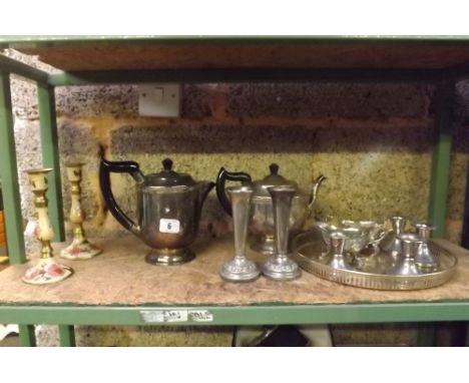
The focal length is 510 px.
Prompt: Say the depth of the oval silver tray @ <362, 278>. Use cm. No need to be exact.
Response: Around 83 centimeters

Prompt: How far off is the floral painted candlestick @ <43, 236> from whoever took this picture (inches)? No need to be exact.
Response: Around 34 inches

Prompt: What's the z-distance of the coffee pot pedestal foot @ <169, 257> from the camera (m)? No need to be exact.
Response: Around 0.92 meters

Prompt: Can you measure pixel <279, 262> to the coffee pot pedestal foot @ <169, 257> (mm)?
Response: Around 200 millimeters

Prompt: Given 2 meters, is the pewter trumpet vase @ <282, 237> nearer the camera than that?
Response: Yes

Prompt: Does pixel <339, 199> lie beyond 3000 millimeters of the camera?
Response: No

